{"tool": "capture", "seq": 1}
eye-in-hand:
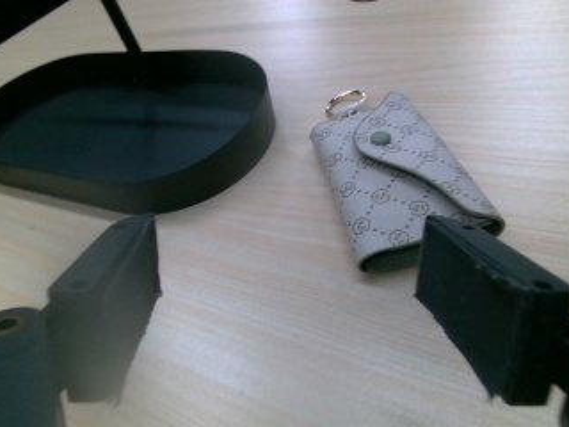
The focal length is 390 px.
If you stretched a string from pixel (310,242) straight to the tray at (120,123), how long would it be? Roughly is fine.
8 inches.
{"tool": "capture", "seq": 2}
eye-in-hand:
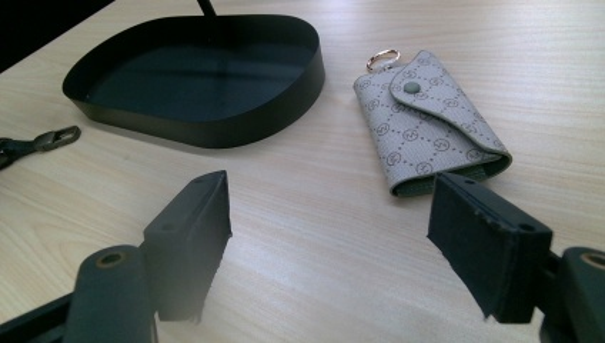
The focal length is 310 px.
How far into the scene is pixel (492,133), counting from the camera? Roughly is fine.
7 inches.
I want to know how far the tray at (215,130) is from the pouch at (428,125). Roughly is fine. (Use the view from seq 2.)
6 inches.
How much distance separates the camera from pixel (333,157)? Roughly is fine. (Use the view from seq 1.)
9 inches.
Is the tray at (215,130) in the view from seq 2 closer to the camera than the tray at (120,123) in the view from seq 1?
Yes.
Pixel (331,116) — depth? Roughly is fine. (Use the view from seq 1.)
11 inches.
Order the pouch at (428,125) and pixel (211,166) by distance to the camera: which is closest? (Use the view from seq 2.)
The pouch at (428,125).
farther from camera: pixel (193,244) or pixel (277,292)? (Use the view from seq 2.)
Pixel (277,292).
